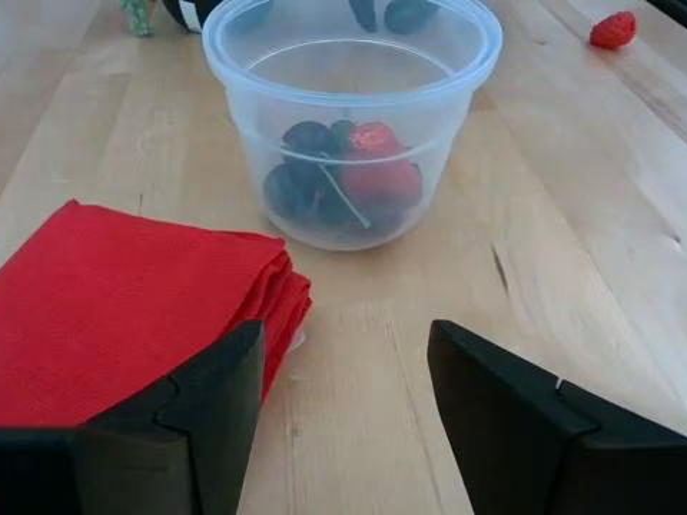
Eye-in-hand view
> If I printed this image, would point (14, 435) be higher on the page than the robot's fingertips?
no
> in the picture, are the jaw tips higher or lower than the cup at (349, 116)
lower
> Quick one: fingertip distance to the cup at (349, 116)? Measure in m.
0.08 meters
